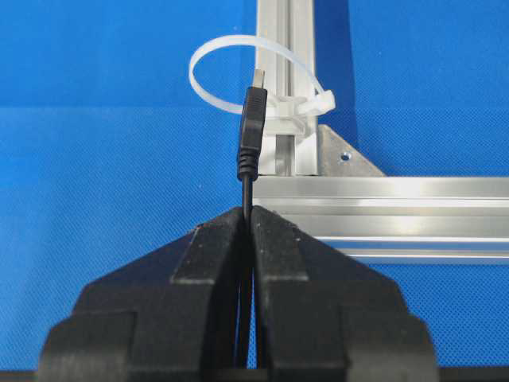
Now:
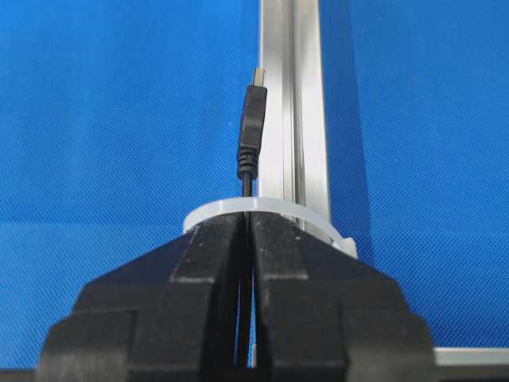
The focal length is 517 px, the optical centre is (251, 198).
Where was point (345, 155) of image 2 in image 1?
[335, 49]
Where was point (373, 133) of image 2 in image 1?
[360, 30]
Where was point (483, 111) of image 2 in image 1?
[462, 9]
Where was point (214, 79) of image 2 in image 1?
out of view
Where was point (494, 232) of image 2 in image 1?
[467, 107]
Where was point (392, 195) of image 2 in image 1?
[376, 79]
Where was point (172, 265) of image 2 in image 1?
on the gripper
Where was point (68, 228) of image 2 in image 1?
[92, 111]
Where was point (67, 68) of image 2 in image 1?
out of view
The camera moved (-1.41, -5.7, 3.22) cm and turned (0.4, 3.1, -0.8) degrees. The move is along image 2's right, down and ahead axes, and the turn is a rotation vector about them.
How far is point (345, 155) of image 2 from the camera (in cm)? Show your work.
In image 1: (335, 49)
Lens distortion: small
With the camera's turn undone = (335, 49) rotated by (-0.4, -3.1, 0.8) degrees = (308, 55)
Disparity in y = 55 − 155 = -100 px
Pixels from centre = 55 − 198 = -143 px
Depth = (focal length × move down − pixels from centre × move ahead) / disparity = (517 × (-5.7) − (-143) × 3.22) / (-100) = (-2946.9 − (-460.46)) / (-100) = -2486.44 / (-100) = 24.9 cm
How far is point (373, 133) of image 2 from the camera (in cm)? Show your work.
In image 1: (360, 30)
Lens distortion: small
With the camera's turn undone = (360, 30) rotated by (-0.4, -3.1, 0.8) degrees = (333, 37)
Disparity in y = 37 − 133 = -96 px
Pixels from centre = 37 − 198 = -161 px
Depth = (focal length × move down − pixels from centre × move ahead) / disparity = (517 × (-5.7) − (-161) × 3.22) / (-96) = (-2946.9 − (-518.42)) / (-96) = -2428.48 / (-96) = 25.3 cm
